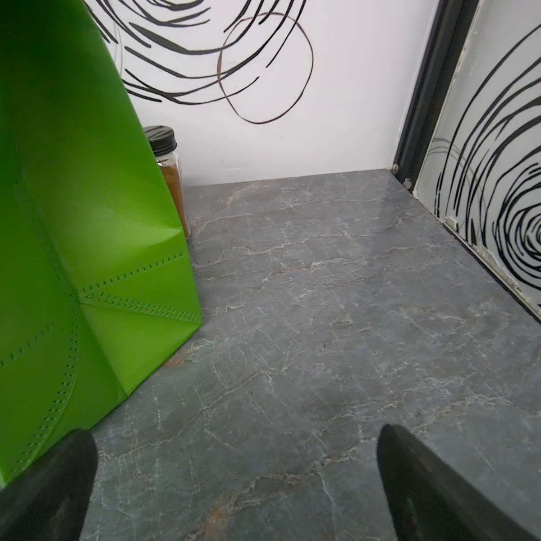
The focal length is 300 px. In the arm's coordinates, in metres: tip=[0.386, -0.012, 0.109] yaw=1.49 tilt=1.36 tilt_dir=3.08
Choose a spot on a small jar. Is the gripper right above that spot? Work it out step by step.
Small jar: at (168, 143)
Going straight down, the gripper lands at: (249, 533)
Error right in the picture ≈ -0.066 m
Error up in the picture ≈ 0.245 m
Picture right, in the arm's axes = (cos(yaw), sin(yaw)) = (cos(1.49), sin(1.49)) = (0.081, 0.997)
Picture up, in the arm's axes = (-sin(yaw), cos(yaw)) = (-0.997, 0.081)
Move = error right × picture right + error up × picture up = -0.066 × (0.081, 0.997) + 0.245 × (-0.997, 0.081) = (-0.250, -0.046) m
Target = tip + move = (0.386, -0.012) + (-0.250, -0.046) = (0.136, -0.058) m
Length of the move = √((-0.250)² + (-0.046)²) = 0.254 m
Lined up (within 0.02 m)? 0.254 ≥ 0.02, so no
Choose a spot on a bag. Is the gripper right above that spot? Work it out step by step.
Bag: at (42, 290)
Going straight down, the gripper lands at: (249, 533)
Error right in the picture ≈ -0.088 m
Error up in the picture ≈ 0.058 m
Picture right, in the arm's axes = (cos(yaw), sin(yaw)) = (cos(1.49), sin(1.49)) = (0.081, 0.997)
Picture up, in the arm's axes = (-sin(yaw), cos(yaw)) = (-0.997, 0.081)
Move = error right × picture right + error up × picture up = -0.088 × (0.081, 0.997) + 0.058 × (-0.997, 0.081) = (-0.065, -0.083) m
Target = tip + move = (0.386, -0.012) + (-0.065, -0.083) = (0.321, -0.095) m
Length of the move = √((-0.065)² + (-0.083)²) = 0.105 m
Lined up (within 0.02 m)? 0.105 ≥ 0.02, so no
